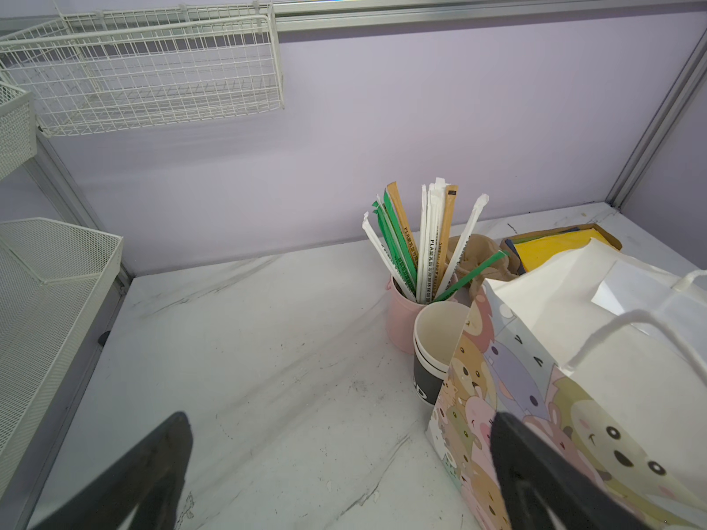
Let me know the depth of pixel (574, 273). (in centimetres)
Looks like 22.9 centimetres.

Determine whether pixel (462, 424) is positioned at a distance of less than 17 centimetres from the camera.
No.

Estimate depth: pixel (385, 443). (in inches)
It's about 15.3 inches away.

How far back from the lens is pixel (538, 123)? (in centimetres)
I'd estimate 61.7 centimetres.

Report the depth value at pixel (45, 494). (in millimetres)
Around 354 millimetres.

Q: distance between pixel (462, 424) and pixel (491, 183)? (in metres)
My estimate is 0.553 metres.

